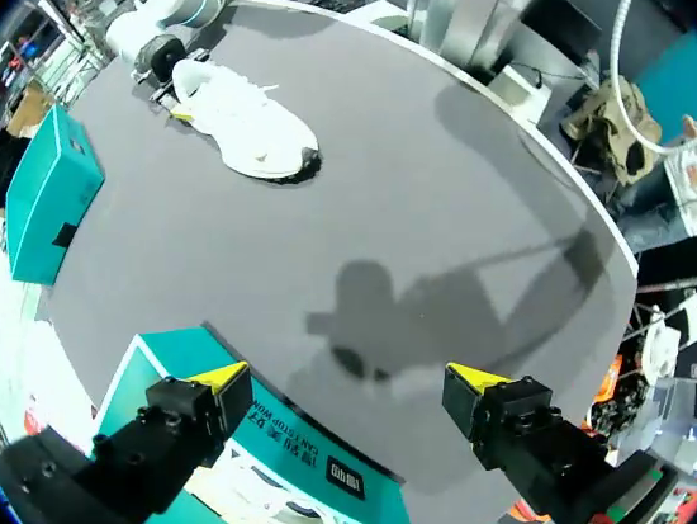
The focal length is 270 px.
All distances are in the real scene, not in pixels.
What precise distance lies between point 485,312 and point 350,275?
19.7 cm

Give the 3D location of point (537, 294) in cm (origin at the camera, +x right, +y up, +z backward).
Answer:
(29.4, -4.9, -34.0)

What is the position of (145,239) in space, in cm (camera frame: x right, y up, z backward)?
(-33.2, 4.0, -34.4)

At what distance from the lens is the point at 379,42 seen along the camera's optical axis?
41.9 centimetres

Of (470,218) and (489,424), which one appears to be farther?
(470,218)

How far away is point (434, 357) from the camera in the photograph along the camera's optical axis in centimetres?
32.6

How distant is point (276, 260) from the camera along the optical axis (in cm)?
34.2

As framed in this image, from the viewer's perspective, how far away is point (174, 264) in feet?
1.112

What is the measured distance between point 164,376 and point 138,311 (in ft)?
0.727

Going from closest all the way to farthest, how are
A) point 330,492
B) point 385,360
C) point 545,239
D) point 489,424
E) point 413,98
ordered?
point 489,424 → point 330,492 → point 385,360 → point 545,239 → point 413,98

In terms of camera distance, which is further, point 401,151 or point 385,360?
point 401,151

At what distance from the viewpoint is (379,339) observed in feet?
1.079

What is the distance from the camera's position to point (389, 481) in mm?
281

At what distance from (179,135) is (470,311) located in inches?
22.06

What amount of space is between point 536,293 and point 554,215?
15.1 cm

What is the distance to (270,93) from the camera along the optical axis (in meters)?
0.387

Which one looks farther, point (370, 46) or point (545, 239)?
point (370, 46)

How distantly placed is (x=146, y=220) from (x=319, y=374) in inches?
14.54

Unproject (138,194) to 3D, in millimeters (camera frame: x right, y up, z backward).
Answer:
(-371, 122, -356)

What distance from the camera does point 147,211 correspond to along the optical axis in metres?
0.351

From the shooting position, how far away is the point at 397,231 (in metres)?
0.351

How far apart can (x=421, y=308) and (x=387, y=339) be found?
59mm

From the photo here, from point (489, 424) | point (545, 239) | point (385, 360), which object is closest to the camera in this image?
point (489, 424)
